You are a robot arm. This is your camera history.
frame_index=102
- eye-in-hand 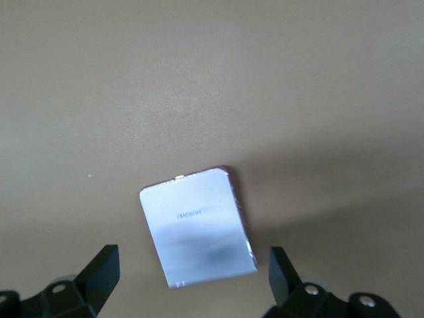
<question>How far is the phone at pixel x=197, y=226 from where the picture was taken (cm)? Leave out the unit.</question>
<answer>19.5</answer>
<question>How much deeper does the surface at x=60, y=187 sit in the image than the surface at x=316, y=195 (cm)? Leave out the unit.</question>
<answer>3.3</answer>
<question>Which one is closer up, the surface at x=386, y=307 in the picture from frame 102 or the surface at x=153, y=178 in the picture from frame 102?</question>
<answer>surface at x=386, y=307 in the picture from frame 102</answer>
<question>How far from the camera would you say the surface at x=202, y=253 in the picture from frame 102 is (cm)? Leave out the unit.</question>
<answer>19.7</answer>
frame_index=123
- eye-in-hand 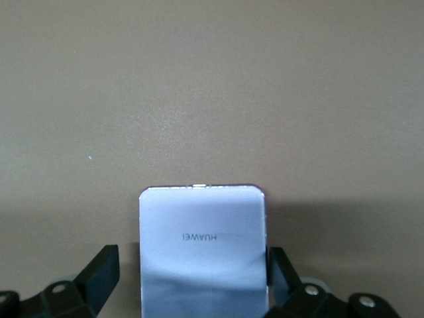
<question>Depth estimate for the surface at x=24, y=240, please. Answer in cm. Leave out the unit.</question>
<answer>17.6</answer>
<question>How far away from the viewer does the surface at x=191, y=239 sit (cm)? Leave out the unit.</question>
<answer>14.6</answer>
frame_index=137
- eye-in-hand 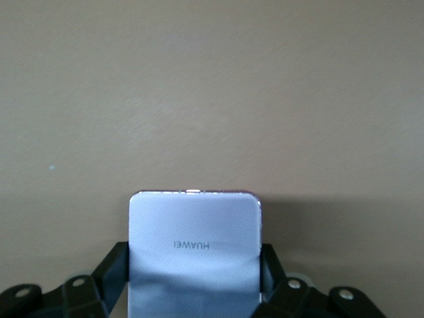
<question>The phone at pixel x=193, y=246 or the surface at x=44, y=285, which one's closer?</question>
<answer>phone at pixel x=193, y=246</answer>
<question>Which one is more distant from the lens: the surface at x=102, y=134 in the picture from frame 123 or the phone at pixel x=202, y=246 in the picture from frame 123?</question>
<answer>surface at x=102, y=134 in the picture from frame 123</answer>
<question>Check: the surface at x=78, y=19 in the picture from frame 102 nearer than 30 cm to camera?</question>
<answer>Yep</answer>
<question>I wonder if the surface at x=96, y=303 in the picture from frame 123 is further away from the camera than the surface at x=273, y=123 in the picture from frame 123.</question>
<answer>Nope</answer>
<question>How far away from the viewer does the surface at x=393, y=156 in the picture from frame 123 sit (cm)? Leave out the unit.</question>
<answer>15.6</answer>
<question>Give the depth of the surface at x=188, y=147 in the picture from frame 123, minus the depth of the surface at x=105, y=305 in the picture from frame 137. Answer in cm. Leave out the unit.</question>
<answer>5.2</answer>
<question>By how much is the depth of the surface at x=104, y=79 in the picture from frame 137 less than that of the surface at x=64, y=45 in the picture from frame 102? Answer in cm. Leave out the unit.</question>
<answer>4.9</answer>
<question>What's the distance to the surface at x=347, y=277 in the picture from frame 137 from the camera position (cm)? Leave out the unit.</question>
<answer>15.7</answer>
